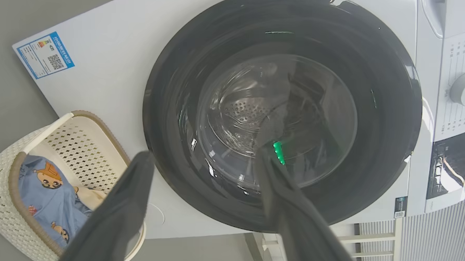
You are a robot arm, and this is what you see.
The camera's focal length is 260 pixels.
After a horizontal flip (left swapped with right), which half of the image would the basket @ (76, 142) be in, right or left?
right
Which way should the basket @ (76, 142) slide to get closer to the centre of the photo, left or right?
right
